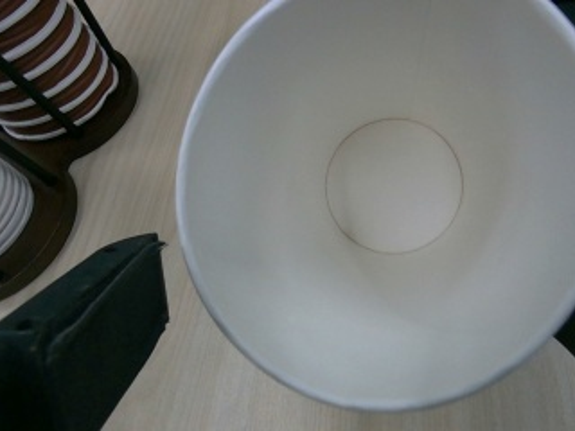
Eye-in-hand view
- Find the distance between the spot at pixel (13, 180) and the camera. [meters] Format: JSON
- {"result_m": 0.247}
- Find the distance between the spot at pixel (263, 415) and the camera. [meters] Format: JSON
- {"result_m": 0.186}
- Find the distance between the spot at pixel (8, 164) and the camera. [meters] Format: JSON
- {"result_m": 0.257}
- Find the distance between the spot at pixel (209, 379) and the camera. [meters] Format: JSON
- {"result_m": 0.199}
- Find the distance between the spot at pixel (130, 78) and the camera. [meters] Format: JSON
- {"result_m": 0.297}
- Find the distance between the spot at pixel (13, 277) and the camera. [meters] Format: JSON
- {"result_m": 0.238}
